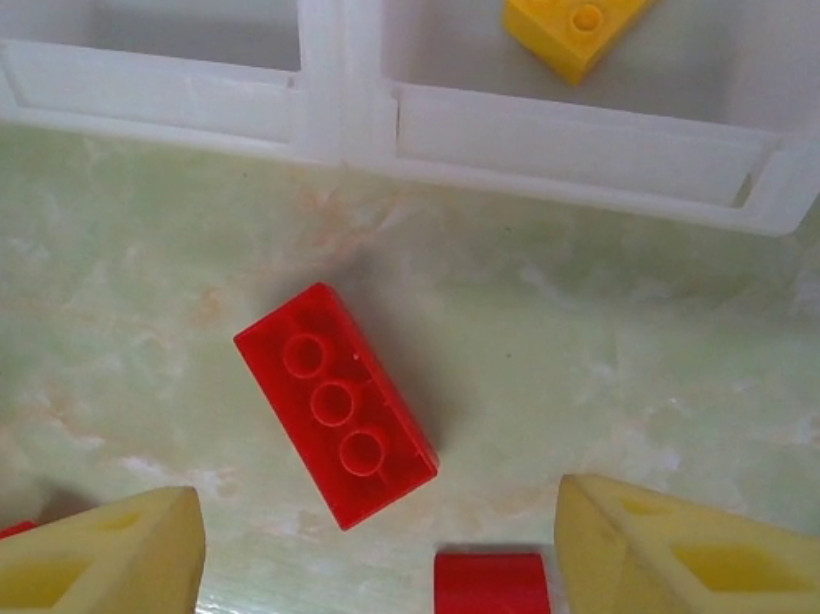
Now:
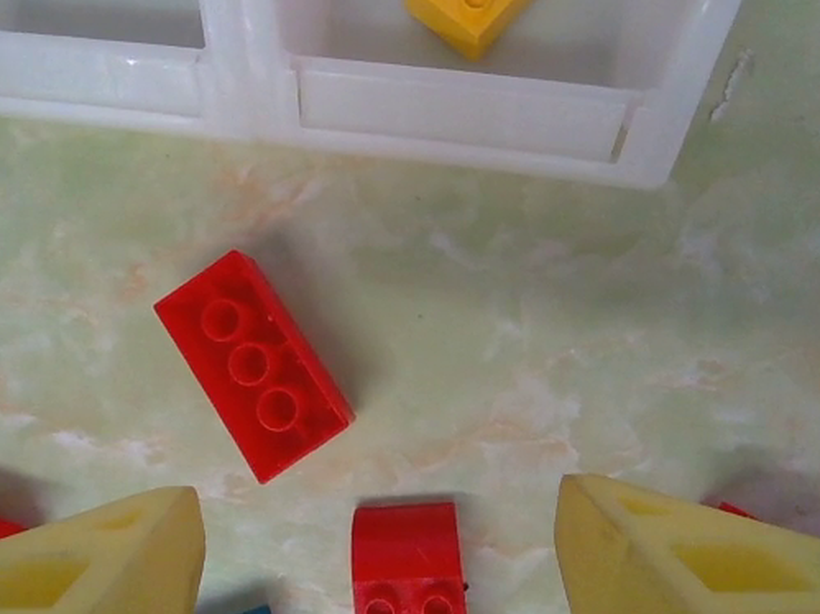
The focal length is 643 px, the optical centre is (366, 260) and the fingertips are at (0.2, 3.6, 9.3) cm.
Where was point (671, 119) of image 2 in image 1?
[812, 164]
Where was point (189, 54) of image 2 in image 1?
[282, 78]
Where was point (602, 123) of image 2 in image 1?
[729, 166]
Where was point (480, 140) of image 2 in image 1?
[590, 178]
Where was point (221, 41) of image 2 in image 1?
[317, 66]
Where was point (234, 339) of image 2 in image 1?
[317, 376]
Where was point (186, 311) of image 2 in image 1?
[267, 344]
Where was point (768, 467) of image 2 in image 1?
out of view
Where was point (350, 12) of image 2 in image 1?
[440, 26]
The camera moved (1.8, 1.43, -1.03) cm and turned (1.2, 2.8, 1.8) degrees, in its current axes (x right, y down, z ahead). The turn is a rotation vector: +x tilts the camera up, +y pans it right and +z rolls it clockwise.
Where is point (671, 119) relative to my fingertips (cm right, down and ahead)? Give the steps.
Match in image 1: (812, 164)
Lens distortion: small
Without the rotation = (812, 164) rotated by (-1.2, -2.8, -1.8) degrees = (763, 168)
Parallax in x = 763 - 671 = 92 px
Pixels from centre = 763 - 366 = 397 px
Depth = (focal length * move right - pixels from centre * move ahead) / parallax = (643 * 1.8 - 397 * (-1.03)) / 92 = (1157.4 - (-408.91)) / 92 = 1566.31 / 92 = 17.0 cm
Right of the camera = (x - centre x) * depth / focal length = (671 - 366) * 17.0 / 643 = 8.1 cm
Down from the camera = (y - centre y) * depth / focal length = (119 - 260) * 17.0 / 643 = -3.7 cm
From the fingertips = (right, down, depth) - fingertips = (8.1, -3.7, 17.0) - (0.2, 3.6, 9.3) = (7.9, -7.3, 7.7) cm
Is that point where the fingertips would close? no
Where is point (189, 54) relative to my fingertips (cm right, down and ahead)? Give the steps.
Match in image 1: (282, 78)
Lens distortion: small
Without the rotation = (282, 78) rotated by (-1.2, -2.8, -1.8) degrees = (245, 94)
Parallax in x = 245 - 189 = 56 px
Pixels from centre = 245 - 366 = -121 px
Depth = (focal length * move right - pixels from centre * move ahead) / parallax = (643 * 1.8 - (-121) * (-1.03)) / 56 = (1157.4 - 124.63) / 56 = 1032.77 / 56 = 18.4 cm
Right of the camera = (x - centre x) * depth / focal length = (189 - 366) * 18.4 / 643 = -5.1 cm
Down from the camera = (y - centre y) * depth / focal length = (54 - 260) * 18.4 / 643 = -5.9 cm
From the fingertips = (right, down, depth) - fingertips = (-5.1, -5.9, 18.4) - (0.2, 3.6, 9.3) = (-5.3, -9.5, 9.1) cm
Is that point where the fingertips would close? no
